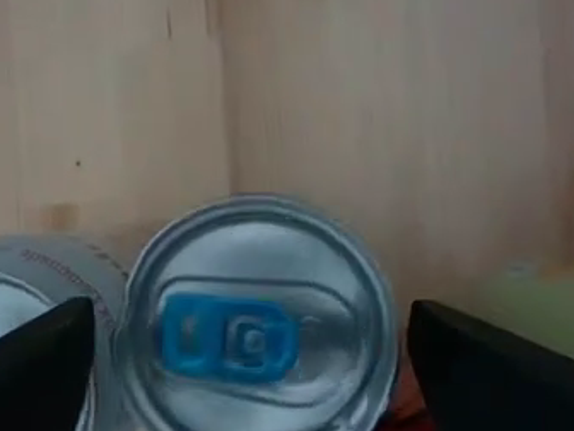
Distance from the claw tips to the slim can at pixel (253, 337) is estimated at 10 mm.
